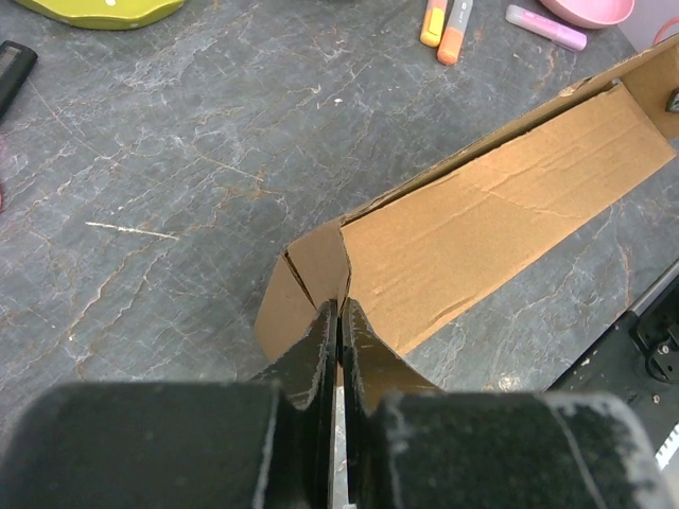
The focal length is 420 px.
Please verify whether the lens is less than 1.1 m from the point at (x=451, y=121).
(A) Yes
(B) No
(A)
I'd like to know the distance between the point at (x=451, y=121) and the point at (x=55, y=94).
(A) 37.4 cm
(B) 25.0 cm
(A)
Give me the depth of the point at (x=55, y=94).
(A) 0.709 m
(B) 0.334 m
(B)
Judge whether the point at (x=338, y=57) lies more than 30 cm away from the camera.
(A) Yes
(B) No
(A)
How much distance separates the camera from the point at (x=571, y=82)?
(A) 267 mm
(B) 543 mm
(B)
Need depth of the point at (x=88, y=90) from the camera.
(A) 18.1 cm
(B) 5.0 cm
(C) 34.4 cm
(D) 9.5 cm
(C)
